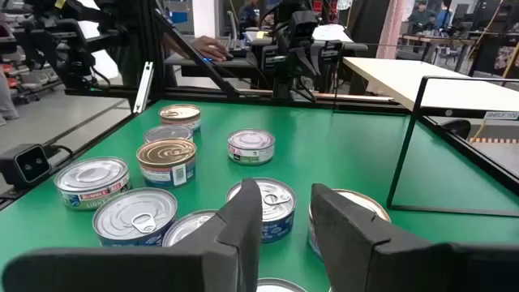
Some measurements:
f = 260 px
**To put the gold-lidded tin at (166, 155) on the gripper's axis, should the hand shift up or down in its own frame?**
down

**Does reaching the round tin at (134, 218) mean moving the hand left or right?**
left

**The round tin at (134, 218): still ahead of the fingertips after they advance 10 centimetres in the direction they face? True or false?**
true

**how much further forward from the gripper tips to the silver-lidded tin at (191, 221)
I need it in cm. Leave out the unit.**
15.0

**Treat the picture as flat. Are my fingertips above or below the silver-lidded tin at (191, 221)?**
above

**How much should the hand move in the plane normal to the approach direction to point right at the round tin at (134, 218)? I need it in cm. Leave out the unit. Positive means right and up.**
(-15.4, -12.0)

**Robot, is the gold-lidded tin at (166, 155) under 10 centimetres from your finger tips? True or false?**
false

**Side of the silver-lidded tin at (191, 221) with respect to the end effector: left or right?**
left

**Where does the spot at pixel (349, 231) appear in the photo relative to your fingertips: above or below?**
below

